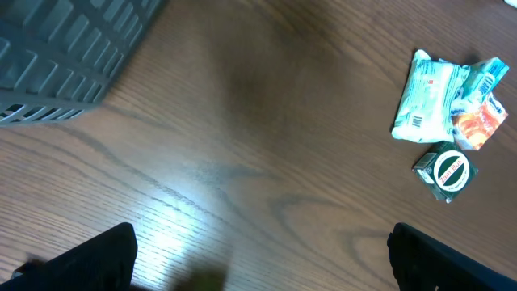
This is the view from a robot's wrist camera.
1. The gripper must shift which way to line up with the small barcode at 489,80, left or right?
Right
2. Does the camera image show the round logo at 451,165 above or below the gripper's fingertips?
Above
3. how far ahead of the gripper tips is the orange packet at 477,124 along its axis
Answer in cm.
25.8 cm
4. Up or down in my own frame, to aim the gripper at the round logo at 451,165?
Down
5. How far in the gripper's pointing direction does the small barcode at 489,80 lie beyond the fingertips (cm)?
26.3 cm
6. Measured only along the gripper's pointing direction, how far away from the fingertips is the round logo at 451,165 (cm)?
23.6 cm
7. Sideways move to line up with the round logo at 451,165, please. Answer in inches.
Right by 10.2 in
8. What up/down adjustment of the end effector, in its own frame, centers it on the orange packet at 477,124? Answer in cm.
Down by 5.7 cm
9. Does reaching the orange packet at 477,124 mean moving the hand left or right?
Right
